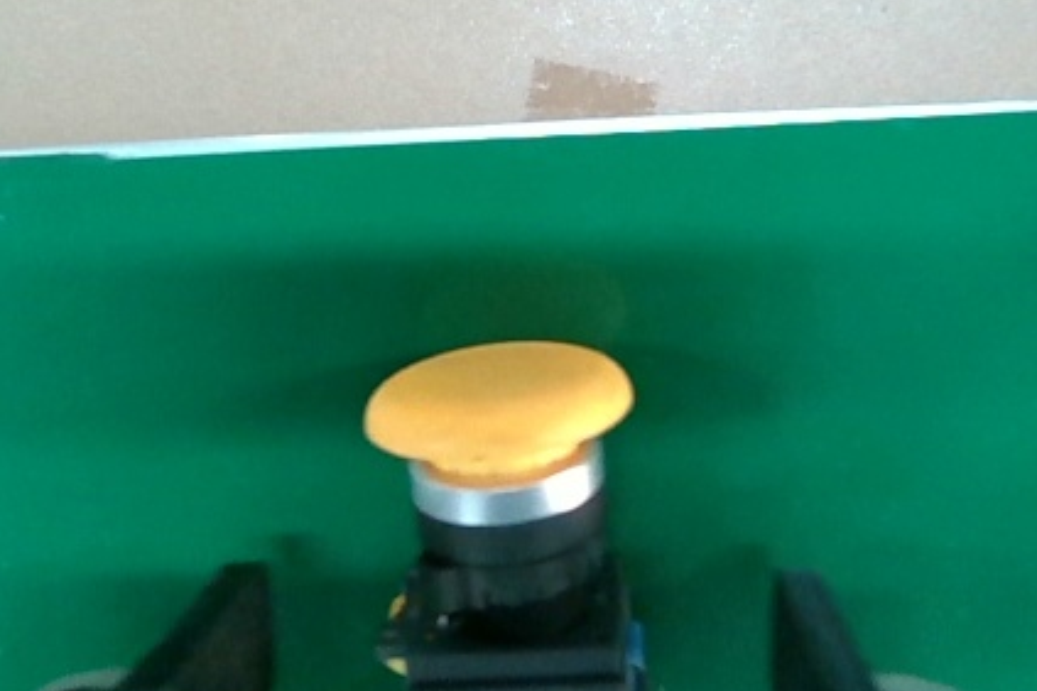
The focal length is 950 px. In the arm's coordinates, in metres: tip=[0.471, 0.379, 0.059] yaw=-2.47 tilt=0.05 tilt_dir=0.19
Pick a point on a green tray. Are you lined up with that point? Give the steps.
Green tray: at (996, 368)
Going straight down, the gripper lands at: (529, 601)
Offset right in the image ≈ 0.076 m
Offset up in the image ≈ 0.042 m
Image right, in the arm's axes = (cos(yaw), sin(yaw)) = (cos(-2.47), sin(-2.47)) = (-0.783, -0.622)
Image up, in the arm's axes = (-sin(yaw), cos(yaw)) = (0.622, -0.783)
Move = offset right × image right + offset up × image up = 0.076 × (-0.783, -0.622) + 0.042 × (0.622, -0.783) = (-0.033, -0.080) m
New position = tip + move = (0.471, 0.379) + (-0.033, -0.080) = (0.438, 0.299) m
Length of the move = √((-0.033)² + (-0.080)²) = 0.087 m
Lined up (within 0.02 m)? 0.087 ≥ 0.02, so no
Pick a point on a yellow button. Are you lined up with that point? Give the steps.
Yellow button: at (496, 412)
Going straight down, the gripper lands at: (529, 601)
Offset right in the image ≈ -0.002 m
Offset up in the image ≈ 0.039 m
Image right, in the arm's axes = (cos(yaw), sin(yaw)) = (cos(-2.47), sin(-2.47)) = (-0.783, -0.622)
Image up, in the arm's axes = (-sin(yaw), cos(yaw)) = (0.622, -0.783)
Move = offset right × image right + offset up × image up = -0.002 × (-0.783, -0.622) + 0.039 × (0.622, -0.783) = (0.026, -0.029) m
New position = tip + move = (0.471, 0.379) + (0.026, -0.029) = (0.497, 0.350) m
Length of the move = √(0.026² + (-0.029)²) = 0.039 m
Lined up (within 0.02 m)? 0.039 ≥ 0.02, so no
